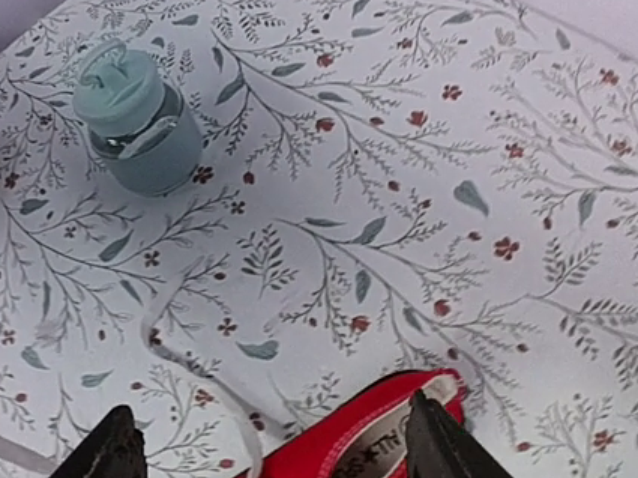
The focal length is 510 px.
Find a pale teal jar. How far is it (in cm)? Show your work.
Pixel: (143, 131)
Endpoints: (93, 148), (175, 88)
Span in pixels = √((175 − 93)² + (148 − 88)²) = 102 px
Physical span ≈ 7.6 cm
Distance = focal length × physical span ÷ span in pixels = 510 × 7.6 ÷ 102 = 38.0 cm
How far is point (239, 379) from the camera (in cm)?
30.7
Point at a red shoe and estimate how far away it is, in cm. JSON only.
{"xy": [337, 477], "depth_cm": 22.1}
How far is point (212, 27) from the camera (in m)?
0.517
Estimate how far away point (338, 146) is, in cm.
39.3
